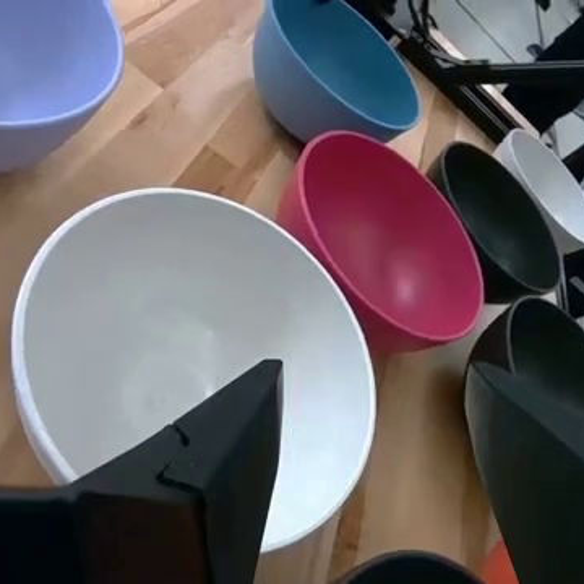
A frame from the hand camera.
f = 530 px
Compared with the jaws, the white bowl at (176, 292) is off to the left.
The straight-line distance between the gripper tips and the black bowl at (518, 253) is 43 cm.
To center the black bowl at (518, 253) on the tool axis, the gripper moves 16 cm to the right and 8 cm down.
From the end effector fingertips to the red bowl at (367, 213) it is 30 cm.
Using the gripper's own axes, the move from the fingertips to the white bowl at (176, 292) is 9 cm to the left, 3 cm down and 15 cm forward.
